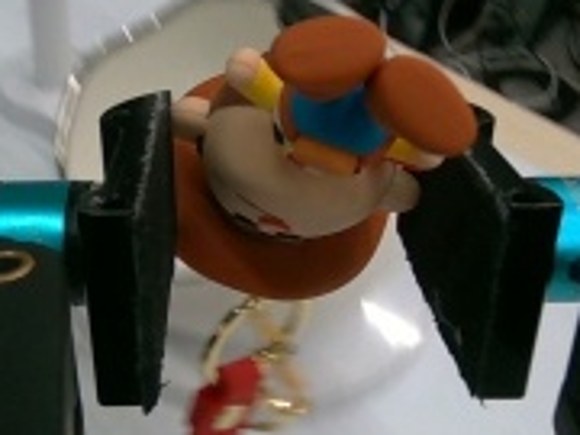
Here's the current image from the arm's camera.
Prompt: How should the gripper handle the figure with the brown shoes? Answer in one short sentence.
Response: Hold it gently but firmly around its head so it doesn't slip or get squashed.

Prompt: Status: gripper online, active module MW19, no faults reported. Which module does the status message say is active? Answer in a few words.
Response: Module MW19

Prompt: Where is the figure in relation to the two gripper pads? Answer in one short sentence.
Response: The figure is between the two gripper pads.

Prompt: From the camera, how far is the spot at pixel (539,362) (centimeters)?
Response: approx. 29.8 centimeters

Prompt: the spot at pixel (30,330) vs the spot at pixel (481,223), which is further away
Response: the spot at pixel (481,223)

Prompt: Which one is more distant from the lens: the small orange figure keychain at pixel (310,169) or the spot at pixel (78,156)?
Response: the spot at pixel (78,156)

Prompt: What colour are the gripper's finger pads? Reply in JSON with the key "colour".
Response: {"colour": "black"}

